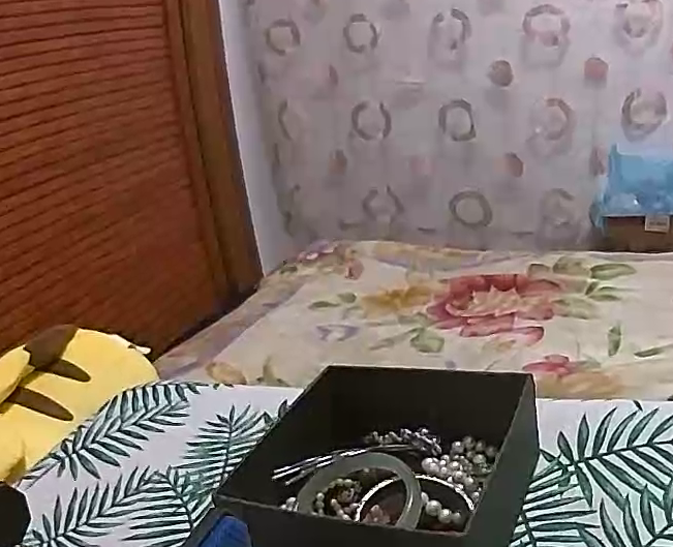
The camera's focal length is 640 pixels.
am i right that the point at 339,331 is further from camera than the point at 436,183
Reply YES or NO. NO.
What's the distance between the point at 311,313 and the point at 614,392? Roughly 0.66 m.
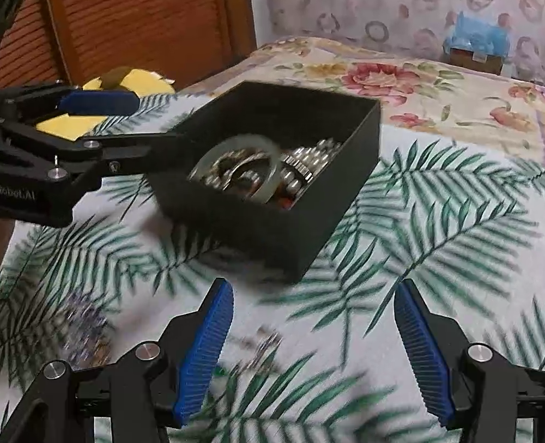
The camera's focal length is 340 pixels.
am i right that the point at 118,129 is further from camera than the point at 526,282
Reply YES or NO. YES.
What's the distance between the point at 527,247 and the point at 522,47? Roughly 1.93 m.
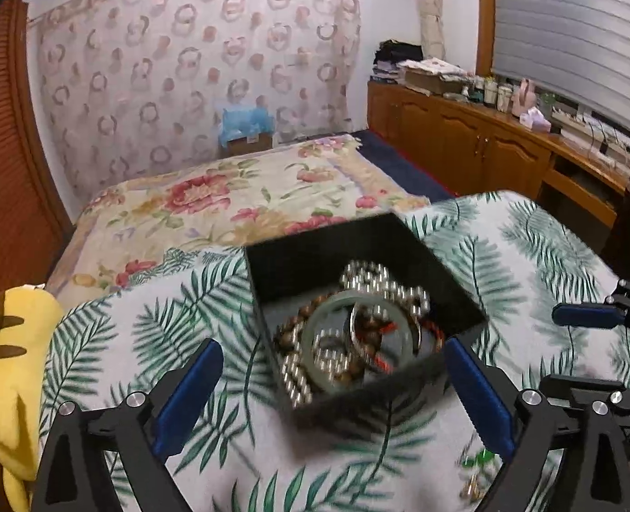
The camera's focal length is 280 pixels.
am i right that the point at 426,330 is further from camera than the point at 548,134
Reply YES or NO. NO.
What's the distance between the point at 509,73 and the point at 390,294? Roughly 1.94 m.
